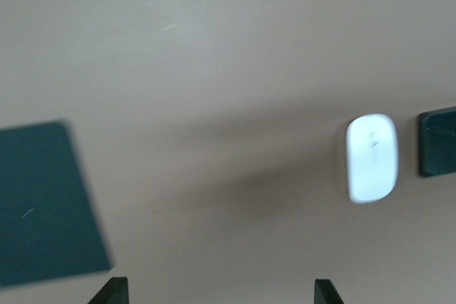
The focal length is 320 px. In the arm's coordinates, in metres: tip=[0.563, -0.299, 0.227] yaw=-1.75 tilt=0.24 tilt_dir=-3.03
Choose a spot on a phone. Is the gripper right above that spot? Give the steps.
Phone: at (449, 140)
Spot straight below the gripper: (219, 156)
Offset right in the picture ≈ 0.293 m
Offset up in the picture ≈ 0.013 m
Picture right, in the arm's axes = (cos(yaw), sin(yaw)) = (cos(-1.75), sin(-1.75)) = (-0.178, -0.984)
Picture up, in the arm's axes = (-sin(yaw), cos(yaw)) = (0.984, -0.178)
Move = offset right · picture right + offset up · picture up = 0.293 · (-0.178, -0.984) + 0.013 · (0.984, -0.178) = (-0.039, -0.291) m
New position = tip + move = (0.563, -0.299) + (-0.039, -0.291) = (0.524, -0.590) m
Length of the move = √((-0.039)² + (-0.291)²) = 0.294 m
Lined up (within 0.02 m)? 0.294 ≥ 0.02, so no
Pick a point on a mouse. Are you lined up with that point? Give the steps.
Mouse: at (371, 157)
Spot straight below the gripper: (219, 156)
Offset right in the picture ≈ 0.192 m
Offset up in the picture ≈ -0.006 m
Picture right, in the arm's axes = (cos(yaw), sin(yaw)) = (cos(-1.75), sin(-1.75)) = (-0.178, -0.984)
Picture up, in the arm's axes = (-sin(yaw), cos(yaw)) = (0.984, -0.178)
Move = offset right · picture right + offset up · picture up = 0.192 · (-0.178, -0.984) + (-0.006) · (0.984, -0.178) = (-0.040, -0.188) m
New position = tip + move = (0.563, -0.299) + (-0.040, -0.188) = (0.523, -0.487) m
Length of the move = √((-0.040)² + (-0.188)²) = 0.192 m
Lined up (within 0.02 m)? 0.192 ≥ 0.02, so no
